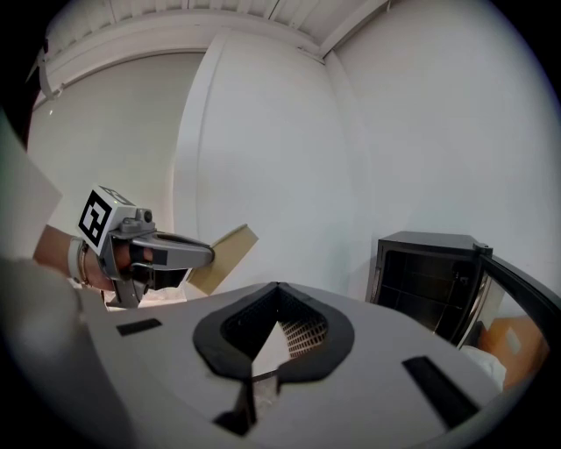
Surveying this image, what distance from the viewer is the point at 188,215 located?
461mm

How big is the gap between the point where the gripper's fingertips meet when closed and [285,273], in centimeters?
58.2

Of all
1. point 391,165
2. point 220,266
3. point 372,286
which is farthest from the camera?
point 372,286

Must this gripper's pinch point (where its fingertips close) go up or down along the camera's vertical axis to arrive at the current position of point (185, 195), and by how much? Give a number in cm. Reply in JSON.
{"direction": "up", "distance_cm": 15.5}

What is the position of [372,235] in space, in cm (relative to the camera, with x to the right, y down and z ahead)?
(58.1, 9.3, 74.4)

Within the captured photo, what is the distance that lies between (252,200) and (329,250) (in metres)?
0.538

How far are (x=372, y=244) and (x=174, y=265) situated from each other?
942mm

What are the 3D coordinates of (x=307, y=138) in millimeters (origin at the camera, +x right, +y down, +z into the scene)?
(157, -490, 704)

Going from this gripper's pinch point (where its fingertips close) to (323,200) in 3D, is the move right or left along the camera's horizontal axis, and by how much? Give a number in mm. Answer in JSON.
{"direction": "right", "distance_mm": 253}

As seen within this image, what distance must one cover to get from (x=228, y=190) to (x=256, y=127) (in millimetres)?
356

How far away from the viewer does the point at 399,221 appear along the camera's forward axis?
61.1cm

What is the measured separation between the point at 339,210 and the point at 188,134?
0.911 m

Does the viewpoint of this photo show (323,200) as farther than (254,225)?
Yes

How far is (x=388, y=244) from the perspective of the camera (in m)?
0.404

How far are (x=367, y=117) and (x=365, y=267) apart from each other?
1.036 metres

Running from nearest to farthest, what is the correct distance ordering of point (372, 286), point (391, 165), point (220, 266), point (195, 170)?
point (220, 266) → point (195, 170) → point (391, 165) → point (372, 286)

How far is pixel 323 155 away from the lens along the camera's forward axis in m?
0.754

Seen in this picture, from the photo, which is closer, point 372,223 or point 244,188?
point 244,188

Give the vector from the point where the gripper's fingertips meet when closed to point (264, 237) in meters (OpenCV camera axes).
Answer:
(-0.068, 0.022, 0.494)

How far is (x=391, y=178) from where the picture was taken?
2.073 ft

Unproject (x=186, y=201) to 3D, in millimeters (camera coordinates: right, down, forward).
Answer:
(-373, -77, 458)

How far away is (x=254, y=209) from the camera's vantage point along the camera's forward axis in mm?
582

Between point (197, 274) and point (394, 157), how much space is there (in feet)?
3.308

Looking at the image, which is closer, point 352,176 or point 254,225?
point 254,225

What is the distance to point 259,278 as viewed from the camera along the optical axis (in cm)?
58.9

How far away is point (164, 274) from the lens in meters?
0.150

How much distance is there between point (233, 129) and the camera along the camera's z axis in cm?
53.3
